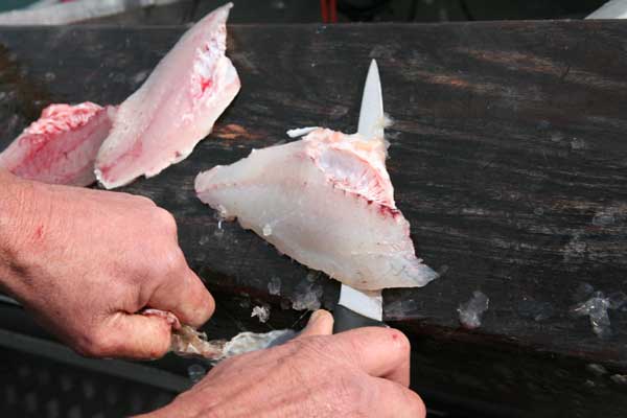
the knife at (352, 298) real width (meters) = 0.030
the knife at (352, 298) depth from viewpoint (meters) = 0.751
